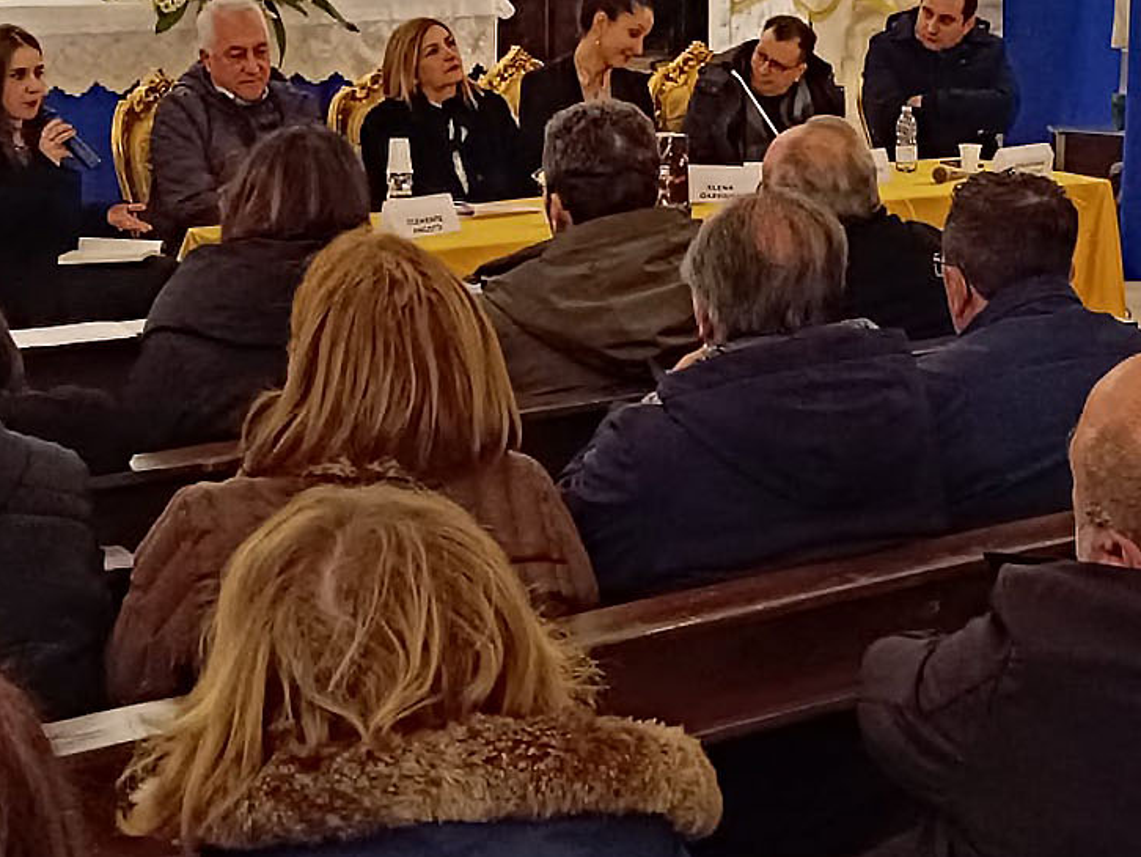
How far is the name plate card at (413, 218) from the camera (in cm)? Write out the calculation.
Endpoints: (377, 219), (460, 213)
Actual size ≈ 19.4 cm
Size in the image = √((460 - 377)² + (219 - 213)²) = 83 px
Focal length ≈ 2120 px
Depth = focal length · actual size / size in the image = 2120 · 19.4 / 83 = 495.5 cm
